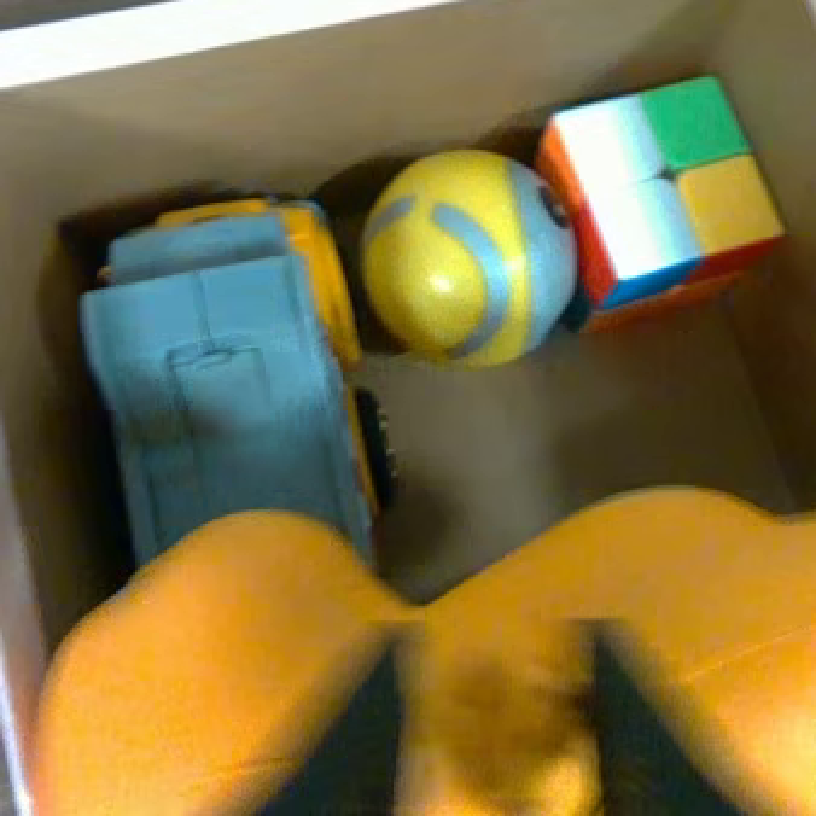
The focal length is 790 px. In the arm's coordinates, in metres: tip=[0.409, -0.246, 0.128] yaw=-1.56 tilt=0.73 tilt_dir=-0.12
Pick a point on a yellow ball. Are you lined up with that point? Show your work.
Yellow ball: pixel (467, 235)
Going straight down, the gripper lands at: (445, 623)
Offset right in the picture ≈ -0.001 m
Offset up in the picture ≈ 0.092 m
Picture right, in the arm's axes = (cos(yaw), sin(yaw)) = (cos(-1.56), sin(-1.56)) = (0.011, -1.000)
Picture up, in the arm's axes = (-sin(yaw), cos(yaw)) = (1.000, 0.011)
Move = offset right * picture right + offset up * picture up = -0.001 * (0.011, -1.000) + 0.092 * (1.000, 0.011) = (0.092, 0.002) m
Goal = tip + move = (0.409, -0.246) + (0.092, 0.002) = (0.501, -0.244) m
Distance to move = sqrt(0.092^2 + 0.002^2) = 0.092 m
Lined up (within 0.02 m)? 0.092 >= 0.02, so no
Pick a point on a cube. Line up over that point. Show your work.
Cube: pixel (650, 167)
Going straight down, the gripper lands at: (445, 623)
Offset right in the picture ≈ 0.048 m
Offset up in the picture ≈ 0.117 m
Picture right, in the arm's axes = (cos(yaw), sin(yaw)) = (cos(-1.56), sin(-1.56)) = (0.011, -1.000)
Picture up, in the arm's axes = (-sin(yaw), cos(yaw)) = (1.000, 0.011)
Move = offset right * picture right + offset up * picture up = 0.048 * (0.011, -1.000) + 0.117 * (1.000, 0.011) = (0.118, -0.047) m
Goal = tip + move = (0.409, -0.246) + (0.118, -0.047) = (0.527, -0.293) m
Distance to move = sqrt(0.118^2 + (-0.047)^2) = 0.127 m
Already lined up (within 0.02 m)? 0.127 >= 0.02, so no
